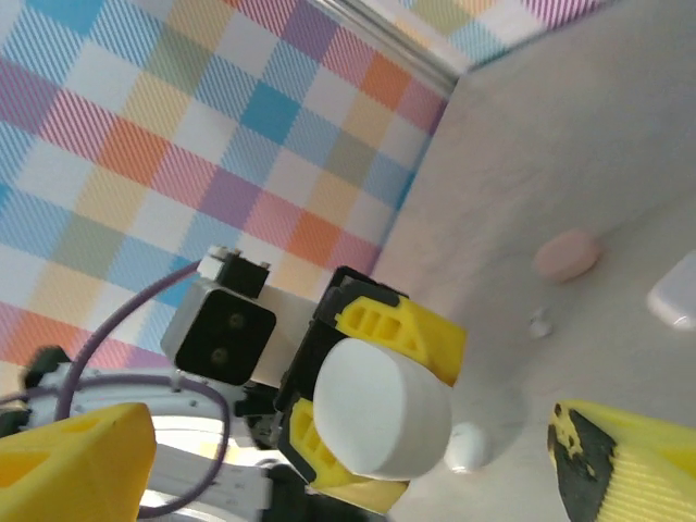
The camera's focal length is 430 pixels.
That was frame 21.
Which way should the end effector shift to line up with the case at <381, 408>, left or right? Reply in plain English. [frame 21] Hmm, right.
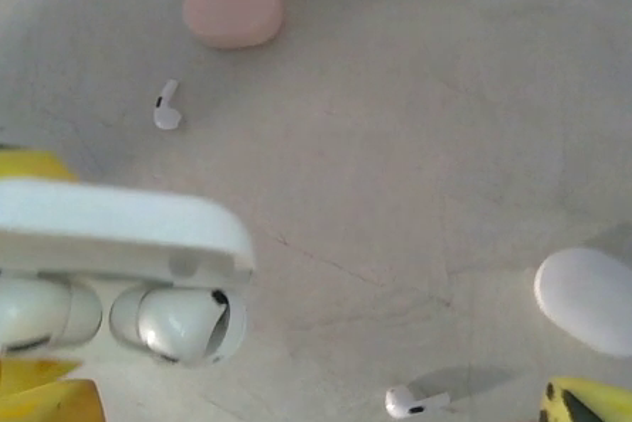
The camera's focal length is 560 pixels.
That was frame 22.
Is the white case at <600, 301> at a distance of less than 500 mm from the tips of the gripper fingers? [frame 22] Yes.
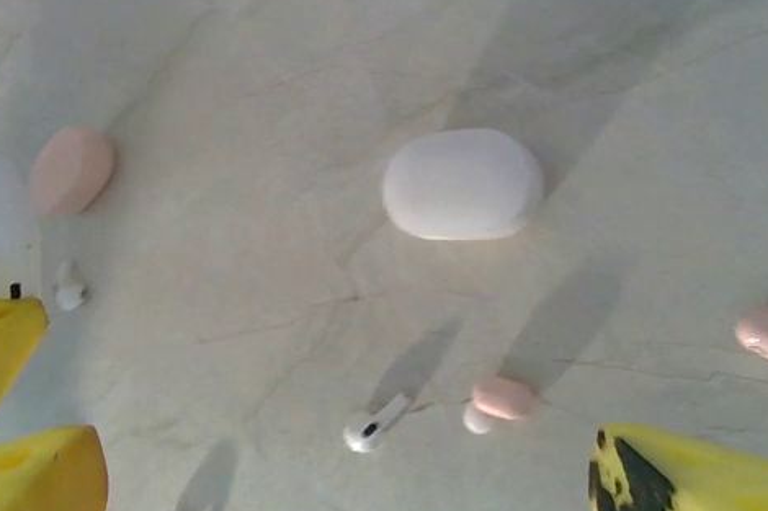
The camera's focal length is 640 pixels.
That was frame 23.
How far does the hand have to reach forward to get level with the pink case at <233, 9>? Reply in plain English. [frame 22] 274 mm ahead.
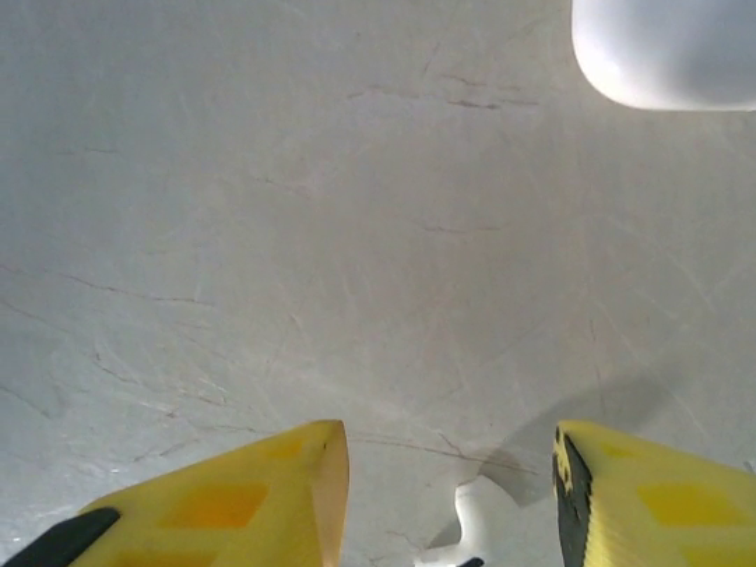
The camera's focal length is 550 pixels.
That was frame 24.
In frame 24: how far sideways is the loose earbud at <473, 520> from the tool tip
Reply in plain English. It comes to 6 mm to the right.
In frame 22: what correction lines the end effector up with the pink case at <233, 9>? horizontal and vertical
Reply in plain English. Slide 49 mm to the left and 27 mm up.
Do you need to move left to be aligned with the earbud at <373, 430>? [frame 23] No.
